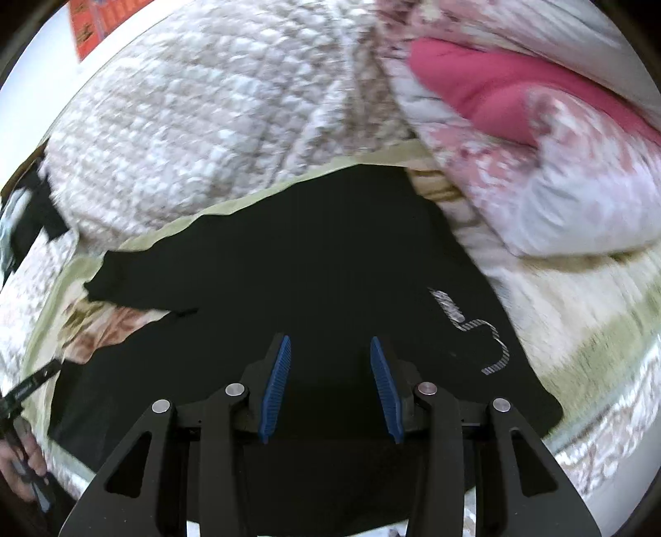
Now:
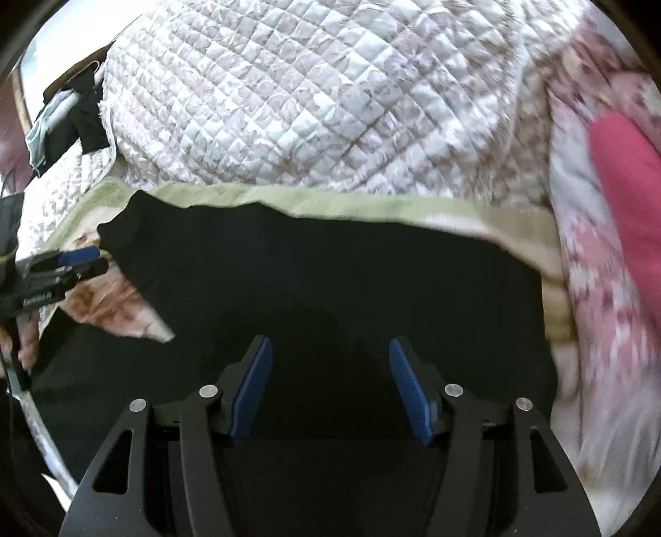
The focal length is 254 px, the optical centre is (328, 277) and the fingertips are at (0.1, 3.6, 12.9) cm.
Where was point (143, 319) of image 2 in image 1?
[141, 321]
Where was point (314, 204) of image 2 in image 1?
[242, 203]
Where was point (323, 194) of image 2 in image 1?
[246, 197]
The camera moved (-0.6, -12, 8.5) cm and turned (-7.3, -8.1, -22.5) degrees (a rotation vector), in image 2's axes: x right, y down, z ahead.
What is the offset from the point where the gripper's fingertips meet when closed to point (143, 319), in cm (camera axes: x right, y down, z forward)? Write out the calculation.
In image 1: (141, 321)
Lens distortion: too large to triangulate
Estimated depth ~ 22.9 cm
Right of the camera ~ -20.9 cm
Down from the camera ~ 4.8 cm
From the fingertips = (right, down, depth) - fingertips = (-20.9, 4.8, 22.9) - (0.1, 3.6, 12.9) = (-21.0, 1.2, 10.0) cm
Would the fingertips close on that exact spot? no
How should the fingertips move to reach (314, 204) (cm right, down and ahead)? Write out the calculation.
In image 1: (242, 203)
Lens distortion: too large to triangulate
Estimated depth ~ 31.3 cm
Right of the camera ~ -1.8 cm
Down from the camera ~ -9.2 cm
From the fingertips = (right, down, depth) - fingertips = (-1.8, -9.2, 31.3) - (0.1, 3.6, 12.9) = (-1.9, -12.8, 18.4) cm
Would the fingertips close on that exact spot? no
